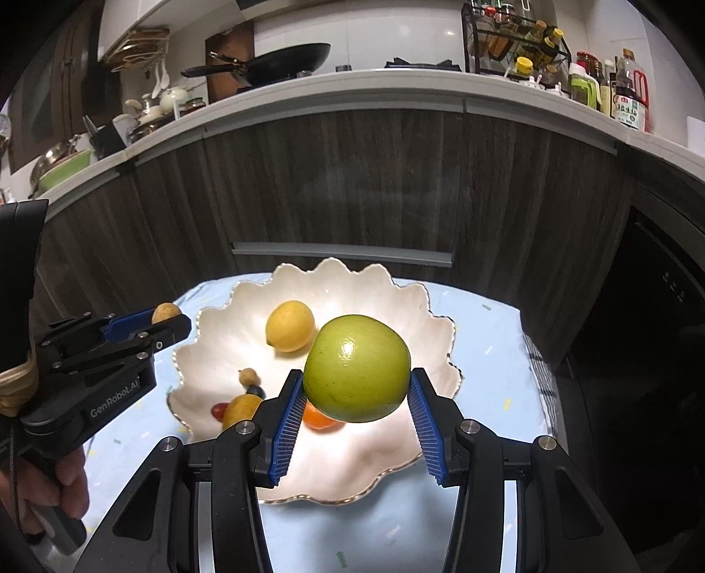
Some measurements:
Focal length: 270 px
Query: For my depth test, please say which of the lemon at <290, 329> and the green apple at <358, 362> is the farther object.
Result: lemon
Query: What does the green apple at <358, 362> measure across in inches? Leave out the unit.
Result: 1.6
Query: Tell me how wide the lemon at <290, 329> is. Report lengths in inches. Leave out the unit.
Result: 2.2
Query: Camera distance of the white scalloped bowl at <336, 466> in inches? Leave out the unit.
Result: 8.1
